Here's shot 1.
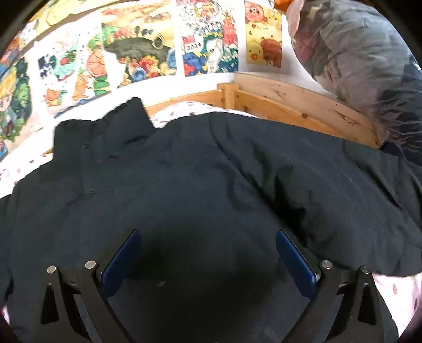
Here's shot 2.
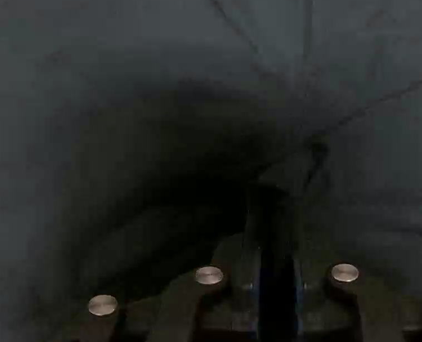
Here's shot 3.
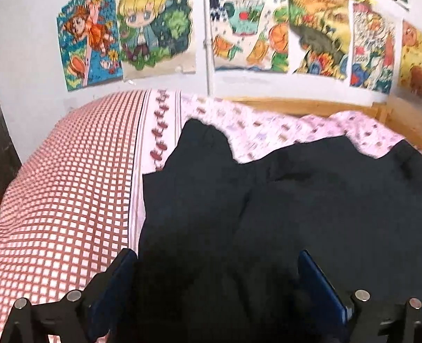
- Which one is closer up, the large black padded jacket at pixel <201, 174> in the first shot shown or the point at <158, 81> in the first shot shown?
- The large black padded jacket at pixel <201, 174> in the first shot shown is closer.
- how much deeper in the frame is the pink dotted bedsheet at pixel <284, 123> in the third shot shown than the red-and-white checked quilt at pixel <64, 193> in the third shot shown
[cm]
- About 28.3 cm.
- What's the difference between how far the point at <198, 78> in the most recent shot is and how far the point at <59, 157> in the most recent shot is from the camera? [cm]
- Roughly 44.7 cm.
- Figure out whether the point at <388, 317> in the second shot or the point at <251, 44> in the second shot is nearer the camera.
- That's the point at <388, 317> in the second shot.
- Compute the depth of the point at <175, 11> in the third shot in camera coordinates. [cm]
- Its depth is about 54.1 cm.
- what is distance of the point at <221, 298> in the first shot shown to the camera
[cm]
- Close to 11.5 cm.
